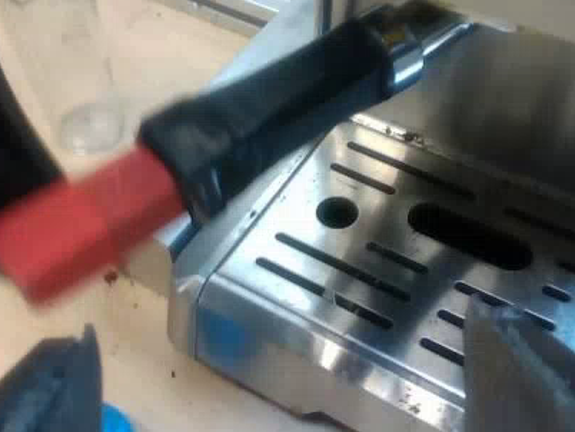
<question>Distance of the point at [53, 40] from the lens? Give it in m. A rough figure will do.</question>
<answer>Approximately 0.43 metres.</answer>
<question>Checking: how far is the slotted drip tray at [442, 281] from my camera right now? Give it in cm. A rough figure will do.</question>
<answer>Approximately 36 centimetres.</answer>
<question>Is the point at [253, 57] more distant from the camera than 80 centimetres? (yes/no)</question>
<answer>No.</answer>
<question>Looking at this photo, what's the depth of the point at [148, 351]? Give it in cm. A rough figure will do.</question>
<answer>Approximately 41 centimetres.</answer>
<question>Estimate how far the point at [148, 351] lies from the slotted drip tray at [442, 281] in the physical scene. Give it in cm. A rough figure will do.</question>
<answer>Approximately 14 centimetres.</answer>
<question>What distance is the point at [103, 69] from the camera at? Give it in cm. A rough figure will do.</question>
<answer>Approximately 47 centimetres.</answer>
